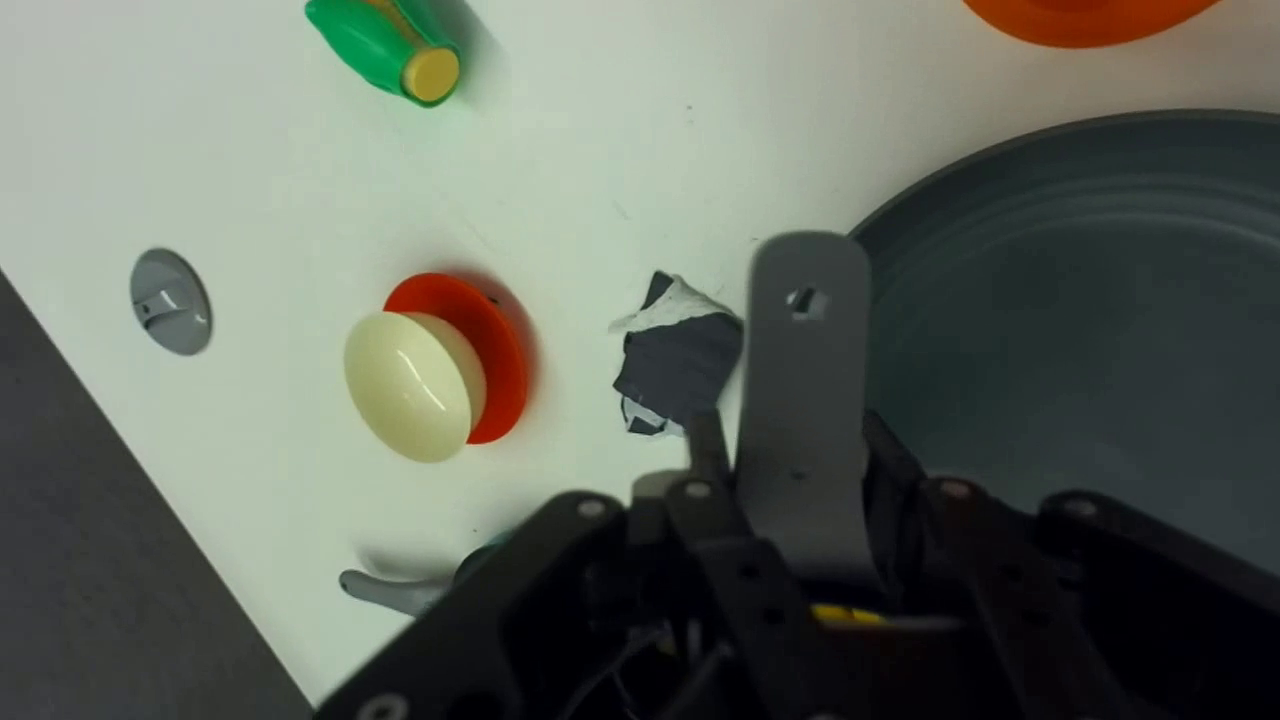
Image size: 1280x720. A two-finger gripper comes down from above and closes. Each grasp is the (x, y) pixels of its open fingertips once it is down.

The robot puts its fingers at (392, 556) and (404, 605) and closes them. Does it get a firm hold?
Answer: Yes

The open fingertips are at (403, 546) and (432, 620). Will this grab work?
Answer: Yes

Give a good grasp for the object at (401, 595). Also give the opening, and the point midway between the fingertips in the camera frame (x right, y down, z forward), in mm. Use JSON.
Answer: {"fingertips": [[390, 542], [403, 616]], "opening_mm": 56, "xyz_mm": [-160, 141, 475]}

